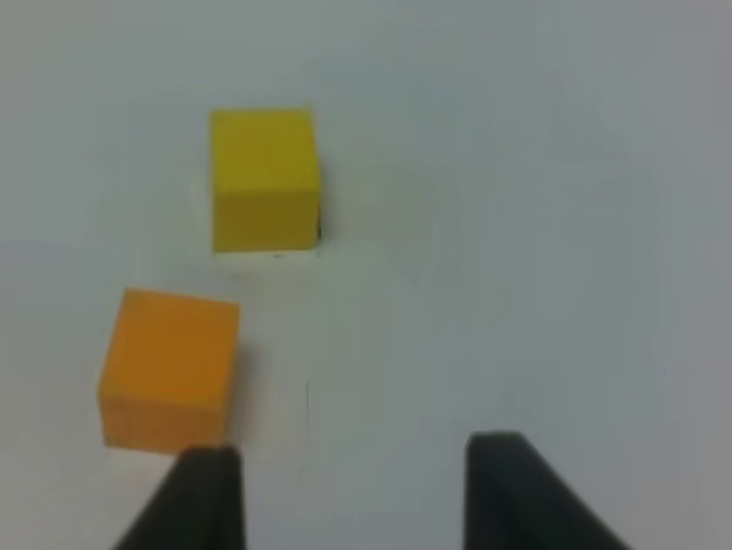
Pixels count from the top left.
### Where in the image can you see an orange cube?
x=168, y=370

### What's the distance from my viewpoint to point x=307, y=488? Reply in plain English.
From the viewpoint of this photo, point x=307, y=488 is 15 inches away.

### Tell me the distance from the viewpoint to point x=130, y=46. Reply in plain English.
In camera coordinates, point x=130, y=46 has a depth of 19 inches.

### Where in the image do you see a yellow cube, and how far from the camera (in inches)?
x=263, y=178, 16 inches

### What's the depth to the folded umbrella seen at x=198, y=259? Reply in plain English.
This photo doesn't show any folded umbrella.

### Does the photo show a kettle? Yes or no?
No

